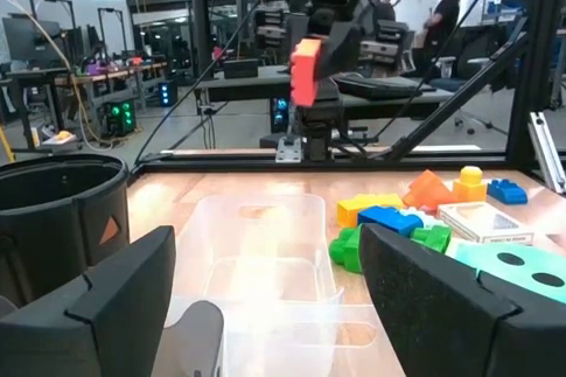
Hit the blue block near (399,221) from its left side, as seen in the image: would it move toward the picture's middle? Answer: No
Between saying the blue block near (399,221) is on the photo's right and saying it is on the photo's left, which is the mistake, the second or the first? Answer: The second
